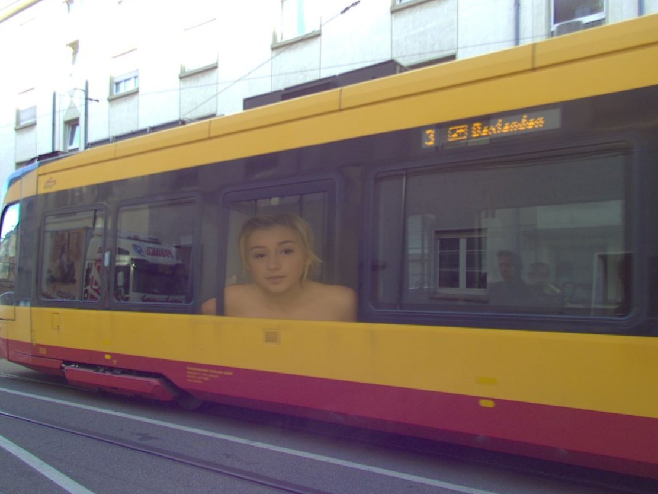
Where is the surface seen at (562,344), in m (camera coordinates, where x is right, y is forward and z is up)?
(1.59, 4.22, -0.66)

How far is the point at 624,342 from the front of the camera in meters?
4.02

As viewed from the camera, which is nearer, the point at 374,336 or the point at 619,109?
the point at 619,109

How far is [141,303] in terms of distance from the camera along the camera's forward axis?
679 centimetres

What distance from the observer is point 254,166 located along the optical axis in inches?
233

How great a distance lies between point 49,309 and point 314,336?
4365 mm

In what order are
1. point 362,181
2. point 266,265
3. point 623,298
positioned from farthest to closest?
1. point 266,265
2. point 362,181
3. point 623,298

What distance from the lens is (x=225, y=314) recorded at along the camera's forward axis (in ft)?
19.4

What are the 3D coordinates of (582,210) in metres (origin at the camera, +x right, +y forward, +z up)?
(1.73, 4.29, 0.24)

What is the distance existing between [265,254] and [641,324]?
3.26 m

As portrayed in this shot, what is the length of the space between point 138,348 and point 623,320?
502cm

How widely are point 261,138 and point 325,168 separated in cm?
85

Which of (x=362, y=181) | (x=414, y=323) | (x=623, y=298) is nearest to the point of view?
(x=623, y=298)

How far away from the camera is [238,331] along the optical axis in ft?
19.2

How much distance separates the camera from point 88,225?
26.8ft

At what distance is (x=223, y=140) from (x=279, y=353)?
2.25 m

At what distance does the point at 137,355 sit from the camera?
6721mm

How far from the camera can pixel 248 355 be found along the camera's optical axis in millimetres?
5765

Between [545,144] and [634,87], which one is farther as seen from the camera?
[545,144]

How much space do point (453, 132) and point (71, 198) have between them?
535cm

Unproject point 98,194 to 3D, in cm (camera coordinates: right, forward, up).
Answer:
(-300, 745, 66)

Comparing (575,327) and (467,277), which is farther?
(467,277)

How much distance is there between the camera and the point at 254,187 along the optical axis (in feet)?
19.3
